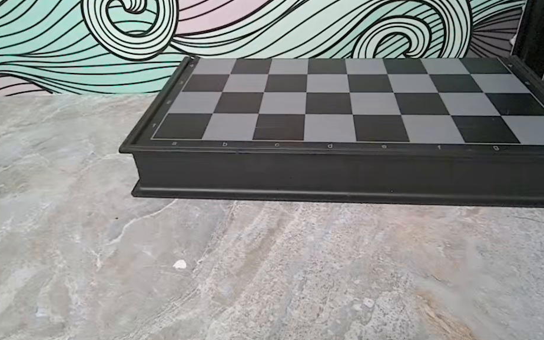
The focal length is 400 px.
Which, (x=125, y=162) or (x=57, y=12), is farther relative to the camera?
(x=57, y=12)

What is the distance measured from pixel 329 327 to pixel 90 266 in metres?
0.154

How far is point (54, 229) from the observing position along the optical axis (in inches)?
11.19

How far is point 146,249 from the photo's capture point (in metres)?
0.268

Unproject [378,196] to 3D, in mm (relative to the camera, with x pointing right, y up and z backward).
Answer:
(81, -19, -305)

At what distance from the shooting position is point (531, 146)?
0.285m

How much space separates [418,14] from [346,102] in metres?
0.200

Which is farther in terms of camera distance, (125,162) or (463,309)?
(125,162)

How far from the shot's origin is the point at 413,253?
26.5 cm

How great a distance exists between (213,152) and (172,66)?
233mm

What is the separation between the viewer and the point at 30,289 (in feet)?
0.798

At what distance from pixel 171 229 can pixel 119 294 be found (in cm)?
5.7

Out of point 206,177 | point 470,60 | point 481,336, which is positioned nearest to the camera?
point 481,336

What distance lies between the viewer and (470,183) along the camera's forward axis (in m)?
0.296

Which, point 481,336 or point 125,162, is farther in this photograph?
point 125,162

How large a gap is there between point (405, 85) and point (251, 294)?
240 millimetres

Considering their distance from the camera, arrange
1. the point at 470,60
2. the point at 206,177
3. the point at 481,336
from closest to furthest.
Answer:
the point at 481,336
the point at 206,177
the point at 470,60

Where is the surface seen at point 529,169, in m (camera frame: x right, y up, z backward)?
(0.183, 0.000, -0.283)

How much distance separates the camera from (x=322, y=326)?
0.737ft

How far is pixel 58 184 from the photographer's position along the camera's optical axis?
32.6 centimetres

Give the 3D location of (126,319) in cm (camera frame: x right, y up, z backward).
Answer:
(-8.2, -7.8, -22.6)

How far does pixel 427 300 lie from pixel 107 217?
0.732 feet

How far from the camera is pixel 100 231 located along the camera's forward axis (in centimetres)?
28.2
